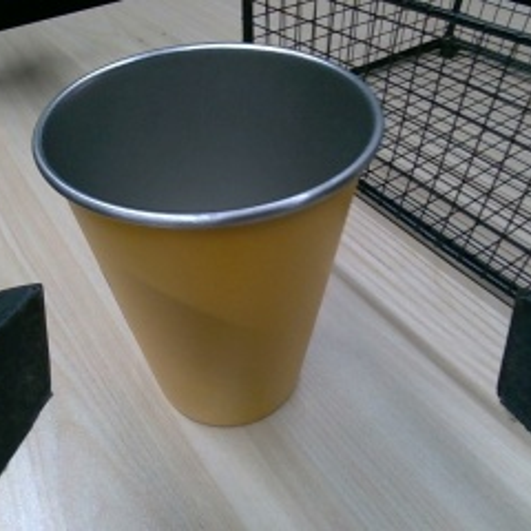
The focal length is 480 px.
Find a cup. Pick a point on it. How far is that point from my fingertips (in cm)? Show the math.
Where the fingertips would meet: at (263, 293), depth ≈ 11.2 cm
Cup: at (211, 222), depth ≈ 9.2 cm
Forward = object depth - fingertip depth = 9.2 - 11.2 = -2.0 cm
Right of the fingertips ≈ -1.1 cm
Down from the fingertips ≈ -1.5 cm
Distance = √(forward² + right² + down²) = √((-2.0)² + (-1.1)² + (-1.5)²) = 2.7 cm
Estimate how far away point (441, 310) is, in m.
0.21
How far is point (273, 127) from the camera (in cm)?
16.2
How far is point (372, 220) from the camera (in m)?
0.26
